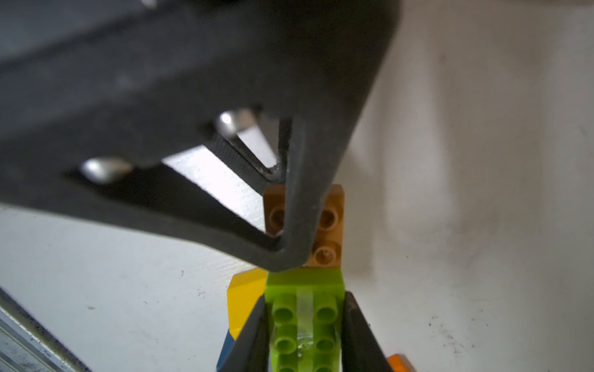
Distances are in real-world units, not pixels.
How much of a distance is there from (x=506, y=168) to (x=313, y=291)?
5.64 inches

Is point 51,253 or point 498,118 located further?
point 51,253

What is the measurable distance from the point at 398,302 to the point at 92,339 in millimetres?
251

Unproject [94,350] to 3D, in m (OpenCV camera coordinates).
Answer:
(-0.171, 0.129, 0.183)

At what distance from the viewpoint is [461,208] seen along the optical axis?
0.464 ft

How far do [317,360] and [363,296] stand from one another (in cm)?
9.2

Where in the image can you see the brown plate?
(327, 234)

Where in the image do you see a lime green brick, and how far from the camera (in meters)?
(306, 286), 0.081 meters

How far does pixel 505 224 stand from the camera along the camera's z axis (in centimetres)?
14.7

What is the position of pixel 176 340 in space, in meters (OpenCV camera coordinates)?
(-0.101, 0.120, 0.180)

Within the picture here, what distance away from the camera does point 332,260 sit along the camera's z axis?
0.272 feet

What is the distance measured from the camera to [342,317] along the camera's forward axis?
84 mm

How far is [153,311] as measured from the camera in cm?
16.8

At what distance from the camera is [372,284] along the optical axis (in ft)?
0.536

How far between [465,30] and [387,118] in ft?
0.170

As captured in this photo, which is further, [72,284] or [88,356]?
[88,356]

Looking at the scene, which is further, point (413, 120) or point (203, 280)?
point (203, 280)

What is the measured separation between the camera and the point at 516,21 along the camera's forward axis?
10.3 cm

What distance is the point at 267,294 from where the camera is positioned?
8.2cm
